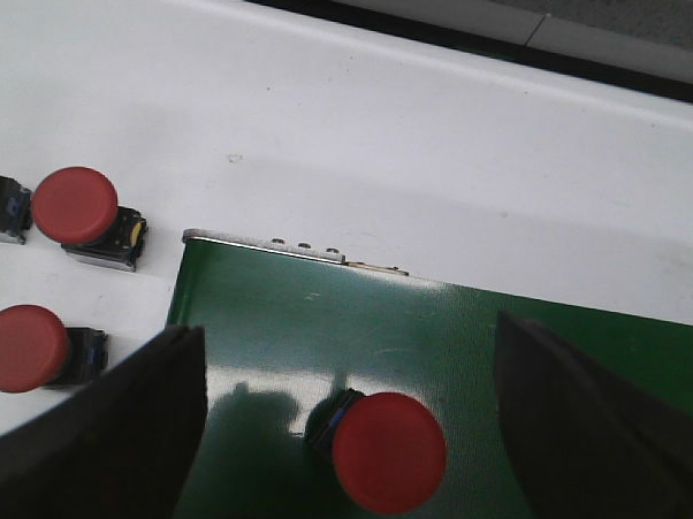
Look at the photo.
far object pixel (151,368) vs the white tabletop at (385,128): The white tabletop at (385,128).
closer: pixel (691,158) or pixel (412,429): Pixel (412,429).
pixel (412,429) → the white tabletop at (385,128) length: 0.242 metres.
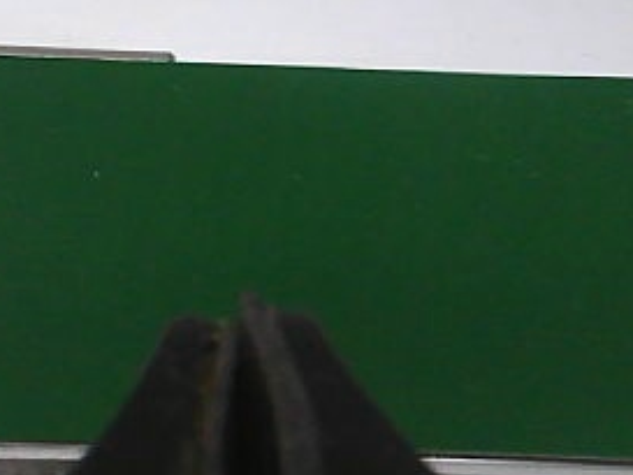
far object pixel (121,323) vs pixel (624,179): Pixel (624,179).
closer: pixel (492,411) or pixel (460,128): Pixel (492,411).
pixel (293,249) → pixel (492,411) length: 0.076 metres.
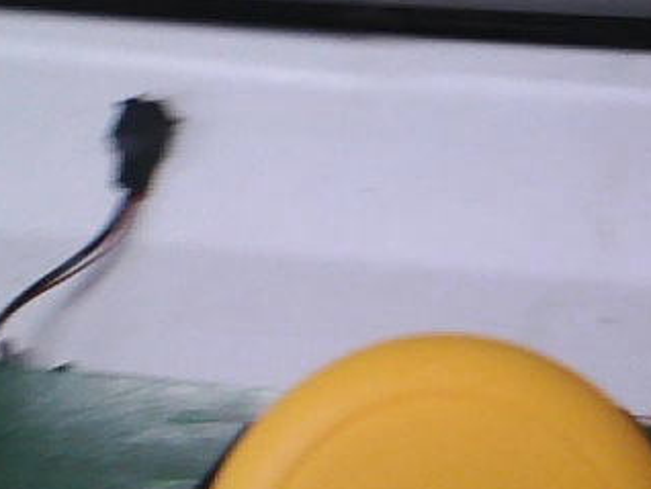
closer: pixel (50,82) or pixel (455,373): Pixel (455,373).
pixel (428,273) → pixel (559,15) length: 0.125 metres.
